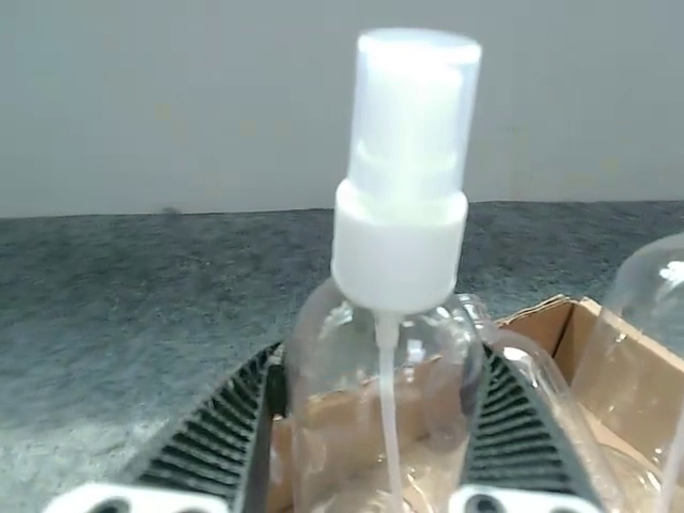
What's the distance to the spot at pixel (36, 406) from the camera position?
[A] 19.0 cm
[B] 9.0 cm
A
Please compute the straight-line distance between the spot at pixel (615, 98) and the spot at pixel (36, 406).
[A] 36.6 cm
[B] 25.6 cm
A
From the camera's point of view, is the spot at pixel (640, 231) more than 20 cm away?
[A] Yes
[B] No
A
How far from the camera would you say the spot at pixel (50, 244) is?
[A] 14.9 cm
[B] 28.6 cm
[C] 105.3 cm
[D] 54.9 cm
B
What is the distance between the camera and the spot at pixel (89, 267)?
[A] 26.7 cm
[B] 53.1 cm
A
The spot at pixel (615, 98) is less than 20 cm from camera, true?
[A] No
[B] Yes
A
